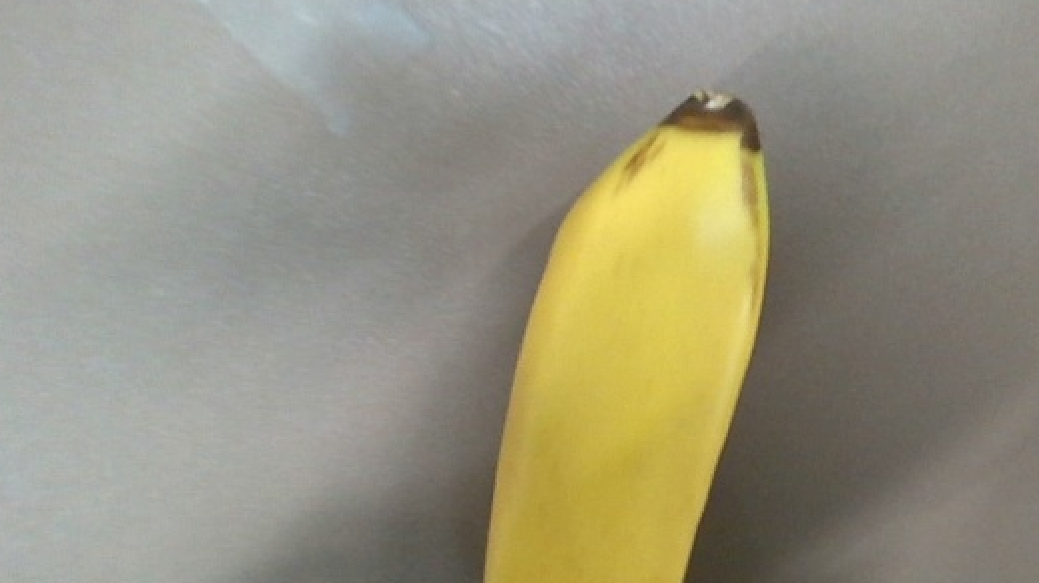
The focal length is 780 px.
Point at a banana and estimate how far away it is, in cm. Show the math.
Position in the image: (646, 305)
Endpoints: (502, 443), (708, 487)
Span in the image = sqrt((708 - 502)^2 + (487 - 443)^2) = 211 px
True span ≈ 3.0 cm
Distance = focal length * true span / span in the image = 780 * 3.0 / 211 = 11.1 cm
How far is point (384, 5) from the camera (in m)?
0.123
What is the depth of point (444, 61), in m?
0.127
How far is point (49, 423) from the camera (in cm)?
13.8
